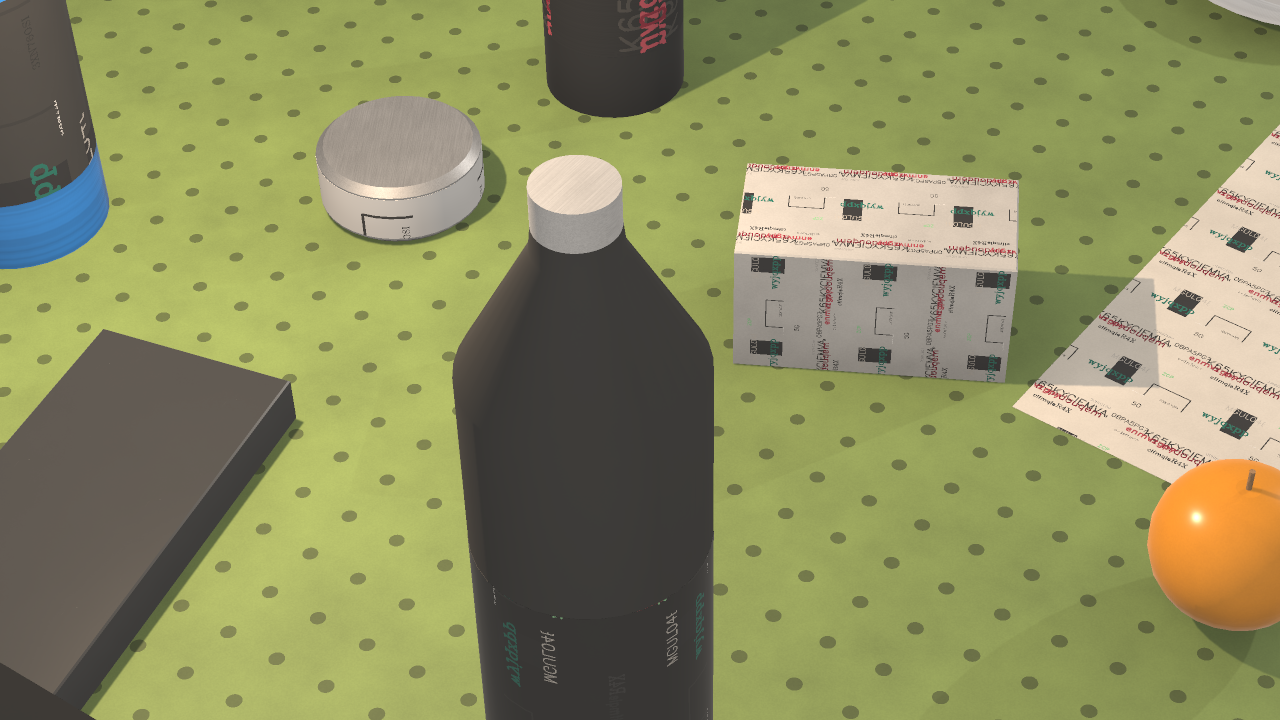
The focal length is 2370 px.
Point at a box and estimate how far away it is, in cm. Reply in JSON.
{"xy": [875, 272], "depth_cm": 108.6}
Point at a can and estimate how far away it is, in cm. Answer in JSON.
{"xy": [400, 168], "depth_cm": 119.6}
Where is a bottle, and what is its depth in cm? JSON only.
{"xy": [588, 471], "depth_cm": 76.7}
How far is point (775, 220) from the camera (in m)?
1.105
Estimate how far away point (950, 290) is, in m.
1.088
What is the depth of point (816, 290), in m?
1.098
